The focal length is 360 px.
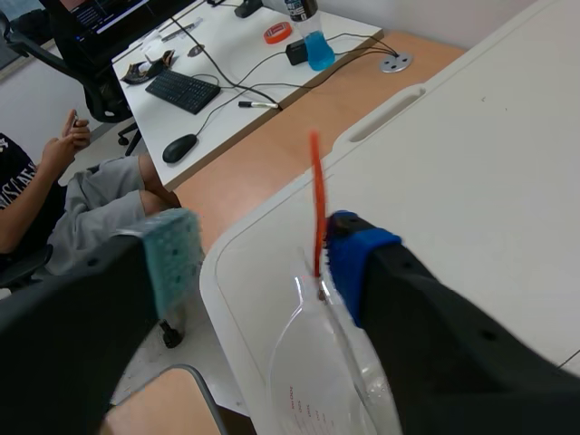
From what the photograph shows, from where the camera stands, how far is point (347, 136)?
410mm

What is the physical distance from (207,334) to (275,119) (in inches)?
38.74

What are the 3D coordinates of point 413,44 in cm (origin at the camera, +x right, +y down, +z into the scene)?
(28.0, -40.2, 83.0)

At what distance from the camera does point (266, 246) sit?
355 mm

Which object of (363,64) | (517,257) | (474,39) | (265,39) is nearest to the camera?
(517,257)

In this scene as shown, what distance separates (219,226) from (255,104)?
374mm

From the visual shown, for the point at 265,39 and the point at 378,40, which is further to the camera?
the point at 265,39

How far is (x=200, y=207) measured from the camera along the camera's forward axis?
0.781 meters

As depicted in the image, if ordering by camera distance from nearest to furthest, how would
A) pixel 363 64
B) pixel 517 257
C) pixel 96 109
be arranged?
pixel 517 257 → pixel 363 64 → pixel 96 109

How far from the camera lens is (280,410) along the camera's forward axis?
0.849 feet

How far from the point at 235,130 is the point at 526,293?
768mm

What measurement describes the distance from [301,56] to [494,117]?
2.316ft

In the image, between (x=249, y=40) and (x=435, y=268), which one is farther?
(x=249, y=40)

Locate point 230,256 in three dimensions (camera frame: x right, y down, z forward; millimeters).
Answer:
(-66, 42, 363)

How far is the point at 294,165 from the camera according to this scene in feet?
2.441

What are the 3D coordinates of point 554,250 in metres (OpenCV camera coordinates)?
(0.189, 0.026, 0.256)

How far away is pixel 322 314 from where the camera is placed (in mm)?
292

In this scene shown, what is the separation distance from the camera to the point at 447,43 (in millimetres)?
783

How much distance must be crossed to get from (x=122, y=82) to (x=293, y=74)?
0.863m

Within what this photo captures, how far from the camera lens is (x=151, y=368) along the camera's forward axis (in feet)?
4.787

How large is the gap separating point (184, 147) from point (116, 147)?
214.2cm

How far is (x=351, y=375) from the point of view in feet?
0.841

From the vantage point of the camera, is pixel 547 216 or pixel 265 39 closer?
pixel 547 216
